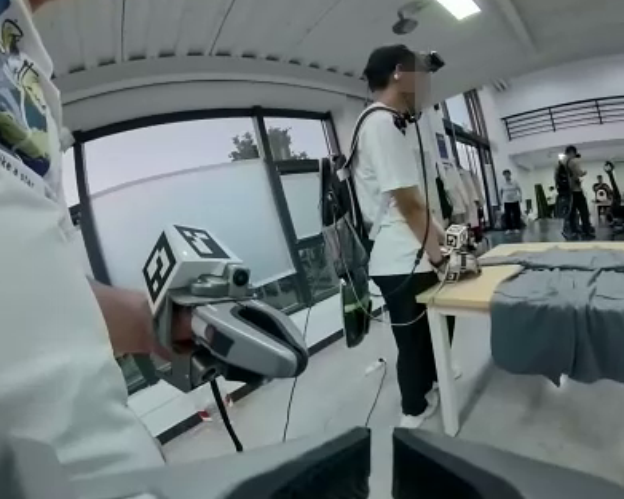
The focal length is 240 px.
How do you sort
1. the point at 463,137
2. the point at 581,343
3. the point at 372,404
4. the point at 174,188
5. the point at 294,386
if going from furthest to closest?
the point at 463,137, the point at 174,188, the point at 294,386, the point at 372,404, the point at 581,343

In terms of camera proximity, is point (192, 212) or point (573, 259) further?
point (192, 212)

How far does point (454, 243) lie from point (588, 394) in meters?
1.120

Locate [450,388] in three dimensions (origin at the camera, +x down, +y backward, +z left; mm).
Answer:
(568, -775, -565)

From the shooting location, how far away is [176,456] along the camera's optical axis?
1.324 m

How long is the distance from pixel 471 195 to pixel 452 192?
1.542 feet

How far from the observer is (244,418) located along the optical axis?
1.578 m

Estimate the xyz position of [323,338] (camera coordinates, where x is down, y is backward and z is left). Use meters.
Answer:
(0.931, -2.442, -0.092)

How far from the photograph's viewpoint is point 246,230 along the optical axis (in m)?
2.486

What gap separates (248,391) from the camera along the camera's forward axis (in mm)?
1925

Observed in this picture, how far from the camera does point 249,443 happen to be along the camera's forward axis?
4.190ft

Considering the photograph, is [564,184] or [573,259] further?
[564,184]

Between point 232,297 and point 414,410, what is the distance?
46.23 inches

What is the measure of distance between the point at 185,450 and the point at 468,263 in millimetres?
2174

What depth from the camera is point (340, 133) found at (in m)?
3.038

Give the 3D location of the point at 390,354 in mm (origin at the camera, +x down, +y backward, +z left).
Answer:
(869, -1796, -631)

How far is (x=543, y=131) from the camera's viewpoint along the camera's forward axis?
16.808ft

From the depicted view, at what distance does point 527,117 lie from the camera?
5.387 m

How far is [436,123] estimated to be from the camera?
3963mm

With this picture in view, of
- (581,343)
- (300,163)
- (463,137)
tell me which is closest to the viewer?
(581,343)

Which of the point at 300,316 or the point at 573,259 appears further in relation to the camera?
the point at 300,316

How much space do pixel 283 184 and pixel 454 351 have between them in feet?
7.712

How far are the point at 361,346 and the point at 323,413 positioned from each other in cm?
88.5
